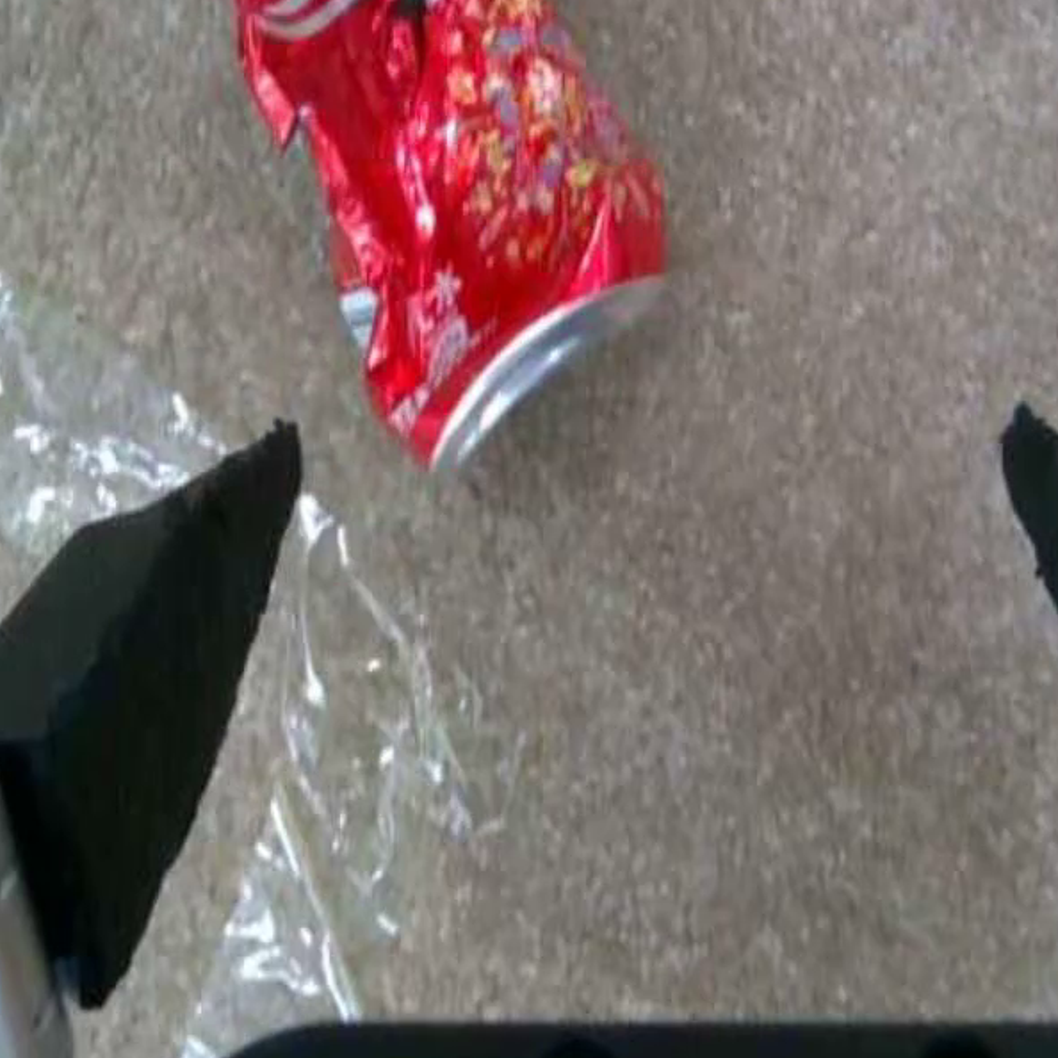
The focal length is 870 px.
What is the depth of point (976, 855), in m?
0.200
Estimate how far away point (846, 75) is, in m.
0.198
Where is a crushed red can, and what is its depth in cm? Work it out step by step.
Location: (494, 196)
Edge pixels: (307, 138), (565, 35)
Size in pixels = √((565 − 307)² + (138 − 35)²) = 278 px
Actual size ≈ 5.3 cm
Distance = focal length × actual size ÷ size in pixels = 870 × 5.3 ÷ 278 = 16.6 cm
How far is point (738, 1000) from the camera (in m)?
0.202
